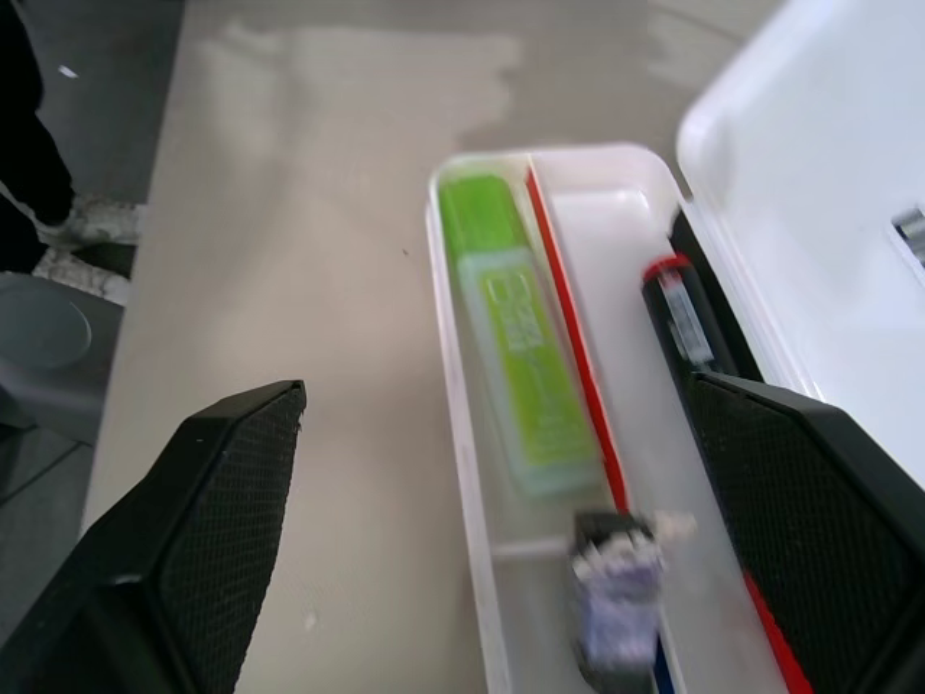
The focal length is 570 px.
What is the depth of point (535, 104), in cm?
24.9
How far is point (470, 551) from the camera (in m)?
0.15
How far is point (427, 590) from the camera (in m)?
0.15
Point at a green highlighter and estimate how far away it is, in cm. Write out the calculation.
Pixel: (535, 391)
Opposite edges: (478, 346), (553, 322)
Apparent size = sqrt((553 - 478)^2 + (346 - 322)^2) = 79 px
True size ≈ 2.4 cm
Distance = focal length * true size / apparent size = 570 * 2.4 / 79 = 17.3 cm
